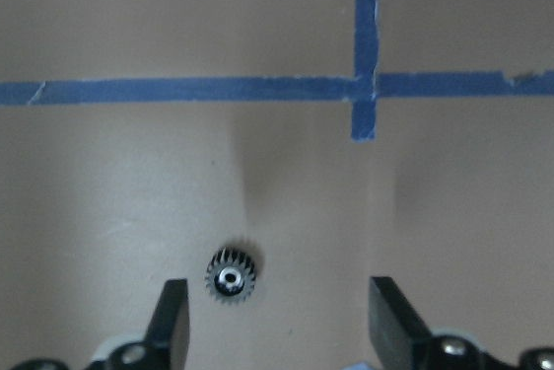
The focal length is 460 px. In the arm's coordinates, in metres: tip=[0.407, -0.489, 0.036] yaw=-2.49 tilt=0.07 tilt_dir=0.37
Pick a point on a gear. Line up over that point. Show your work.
Gear: pixel (232, 275)
Going straight down, the gripper lands at: (277, 257)
Offset right in the picture ≈ -0.020 m
Offset up in the picture ≈ -0.008 m
Picture right, in the arm's axes = (cos(yaw), sin(yaw)) = (cos(-2.49), sin(-2.49)) = (-0.795, -0.606)
Picture up, in the arm's axes = (-sin(yaw), cos(yaw)) = (0.606, -0.795)
Move = offset right * picture right + offset up * picture up = -0.020 * (-0.795, -0.606) + (-0.008) * (0.606, -0.795) = (0.011, 0.018) m
Goal = tip + move = (0.407, -0.489) + (0.011, 0.018) = (0.418, -0.471) m
Length of the move = sqrt(0.011^2 + 0.018^2) = 0.021 m
Lined up to begin with (within 0.02 m)? 0.021 >= 0.02, so no
